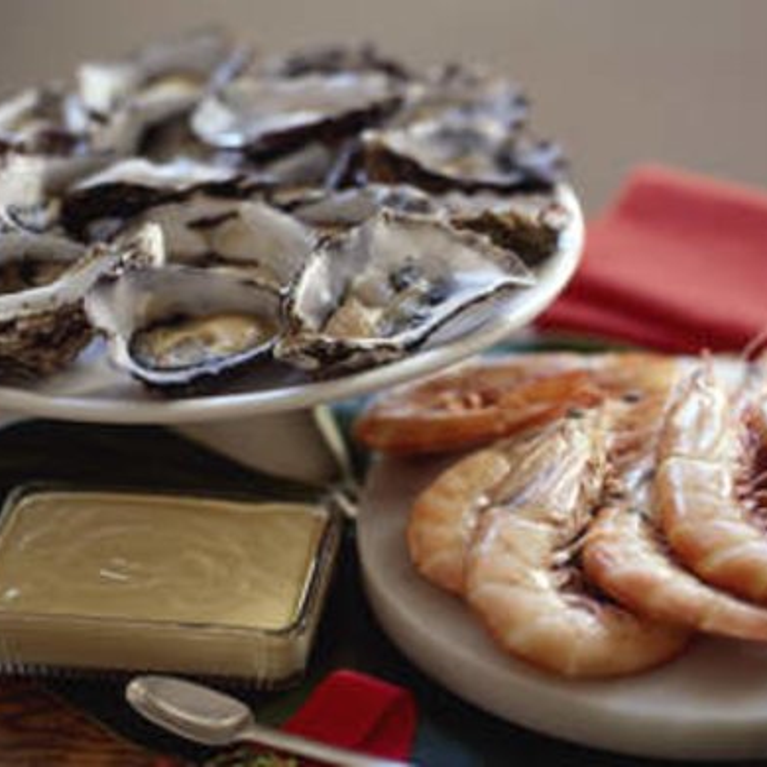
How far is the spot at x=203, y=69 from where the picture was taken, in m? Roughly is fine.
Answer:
The spot at x=203, y=69 is at a depth of 1.08 m.
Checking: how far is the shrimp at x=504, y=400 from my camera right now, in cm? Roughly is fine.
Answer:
From the viewpoint of this photo, the shrimp at x=504, y=400 is 91 cm away.
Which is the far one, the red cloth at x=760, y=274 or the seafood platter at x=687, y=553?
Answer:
Of the two, the red cloth at x=760, y=274 and the seafood platter at x=687, y=553, the farther is the red cloth.
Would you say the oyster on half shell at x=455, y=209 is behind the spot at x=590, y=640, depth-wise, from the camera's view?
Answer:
Yes.
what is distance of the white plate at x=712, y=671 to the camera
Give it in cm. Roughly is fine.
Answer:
The white plate at x=712, y=671 sits 78 cm from the camera.
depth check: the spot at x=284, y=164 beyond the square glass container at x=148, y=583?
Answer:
Yes.
